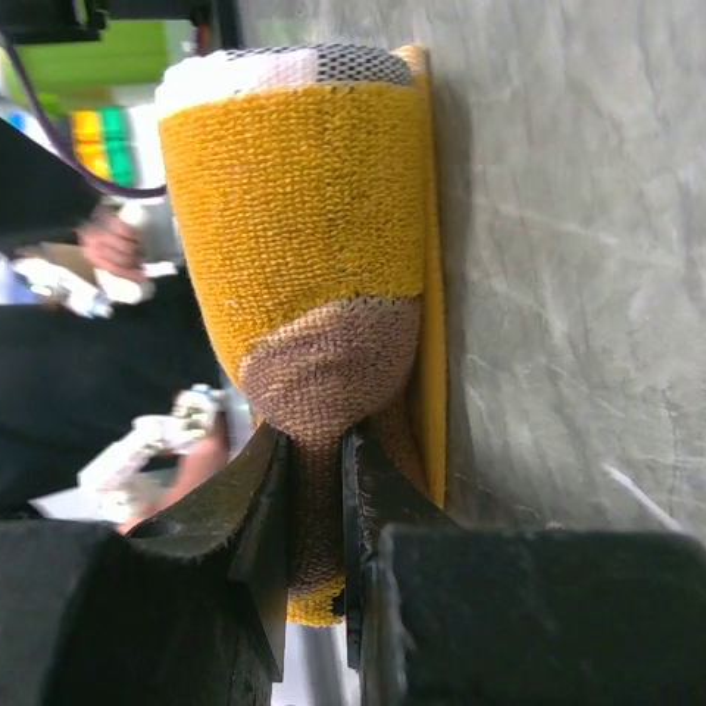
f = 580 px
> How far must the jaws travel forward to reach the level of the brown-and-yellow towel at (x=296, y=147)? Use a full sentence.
The along-axis distance from the fingertips to the brown-and-yellow towel works out to 1.3cm.
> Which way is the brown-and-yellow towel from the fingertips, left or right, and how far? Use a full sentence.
Centering the tool tip on the brown-and-yellow towel calls for a sideways translation of 0.3cm left.
